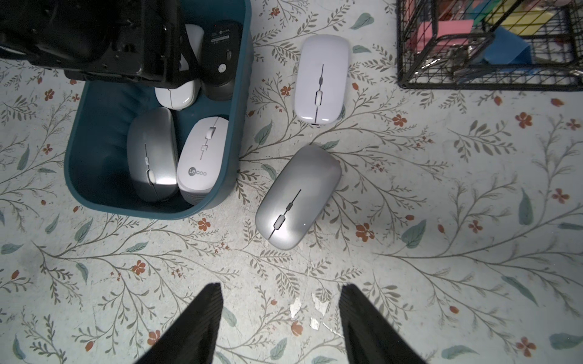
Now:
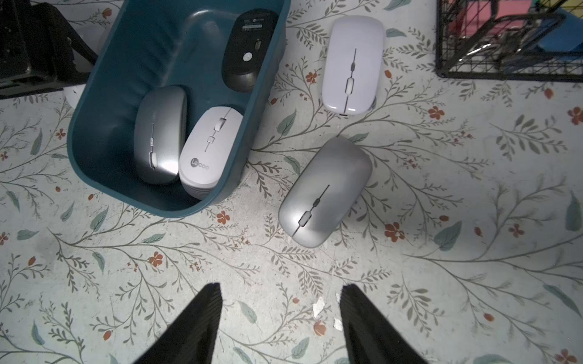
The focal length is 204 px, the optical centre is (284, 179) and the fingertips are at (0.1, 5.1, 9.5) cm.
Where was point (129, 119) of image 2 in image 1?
[120, 146]
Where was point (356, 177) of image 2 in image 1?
[328, 181]
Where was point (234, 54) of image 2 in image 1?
[210, 66]
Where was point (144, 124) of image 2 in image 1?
[135, 146]
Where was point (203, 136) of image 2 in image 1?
[196, 146]
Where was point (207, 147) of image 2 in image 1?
[202, 155]
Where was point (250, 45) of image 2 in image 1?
[223, 56]
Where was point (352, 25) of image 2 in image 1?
[321, 43]
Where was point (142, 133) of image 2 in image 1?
[135, 155]
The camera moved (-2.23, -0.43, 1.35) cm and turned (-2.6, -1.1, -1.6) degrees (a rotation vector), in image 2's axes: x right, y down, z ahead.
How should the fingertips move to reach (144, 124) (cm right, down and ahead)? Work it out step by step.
In image 1: (135, 146)
Lens distortion: small
Without the rotation = (135, 146) rotated by (2.6, 1.1, 1.6) degrees = (141, 133)
Disparity in y = 133 - 124 = 9 px, too small to triangulate
Estimated depth ~ 22.7 cm
Right of the camera ~ -15.6 cm
Down from the camera ~ -5.7 cm
From the fingertips = (right, down, depth) - fingertips = (-15.6, -5.7, 22.7) - (0.1, 5.1, 9.5) = (-15.7, -10.8, 13.2) cm
If I closed now, would that point be between the fingertips? no
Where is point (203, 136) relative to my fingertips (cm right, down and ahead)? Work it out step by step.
In image 1: (196, 146)
Lens distortion: small
Without the rotation = (196, 146) rotated by (2.6, 1.1, 1.6) degrees = (201, 134)
Disparity in x = 201 - 203 = -2 px, too small to triangulate
Estimated depth ~ 21.4 cm
Right of the camera ~ -8.4 cm
Down from the camera ~ -4.1 cm
From the fingertips = (right, down, depth) - fingertips = (-8.4, -4.1, 21.4) - (0.1, 5.1, 9.5) = (-8.5, -9.2, 11.9) cm
If I closed now, would that point be between the fingertips? no
